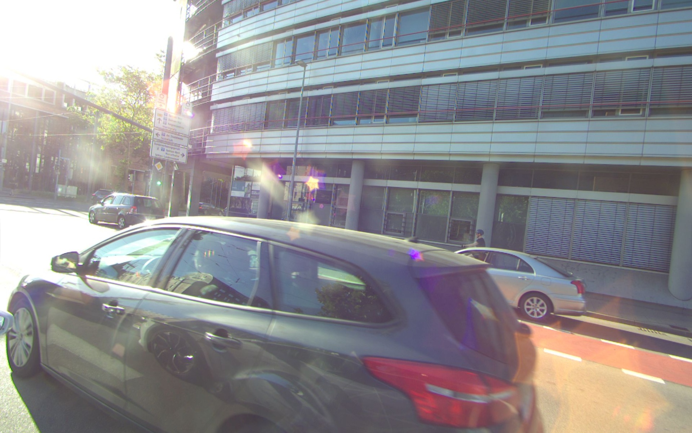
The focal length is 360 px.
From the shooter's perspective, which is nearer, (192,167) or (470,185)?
(470,185)

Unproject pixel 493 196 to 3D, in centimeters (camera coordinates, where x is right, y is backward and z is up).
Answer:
(565, -1372, 109)

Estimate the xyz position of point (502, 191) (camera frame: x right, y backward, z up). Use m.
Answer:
(6.14, -14.09, 1.31)

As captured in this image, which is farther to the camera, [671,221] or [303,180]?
[303,180]

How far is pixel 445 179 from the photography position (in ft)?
50.7

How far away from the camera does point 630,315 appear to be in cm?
992

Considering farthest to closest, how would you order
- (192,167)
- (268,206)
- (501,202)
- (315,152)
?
(192,167) → (268,206) → (315,152) → (501,202)

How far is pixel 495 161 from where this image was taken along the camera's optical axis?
13302mm

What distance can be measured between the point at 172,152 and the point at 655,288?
24.5 meters

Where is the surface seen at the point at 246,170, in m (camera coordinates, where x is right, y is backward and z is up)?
(-6.76, -23.80, 3.60)

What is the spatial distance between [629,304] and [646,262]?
1.65 meters

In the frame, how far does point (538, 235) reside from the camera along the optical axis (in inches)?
531

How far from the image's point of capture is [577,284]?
770cm

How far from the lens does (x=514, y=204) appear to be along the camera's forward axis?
46.7 feet

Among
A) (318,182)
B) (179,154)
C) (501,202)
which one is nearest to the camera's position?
(501,202)

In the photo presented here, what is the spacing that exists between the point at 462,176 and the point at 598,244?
5422 millimetres

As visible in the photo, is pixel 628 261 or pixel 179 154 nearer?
pixel 628 261

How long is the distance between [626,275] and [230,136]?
19945 millimetres

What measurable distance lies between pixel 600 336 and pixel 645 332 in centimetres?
221

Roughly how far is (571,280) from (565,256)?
6128 millimetres

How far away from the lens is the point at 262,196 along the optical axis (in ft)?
65.6

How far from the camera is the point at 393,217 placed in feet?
55.1

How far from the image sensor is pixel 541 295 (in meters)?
8.18
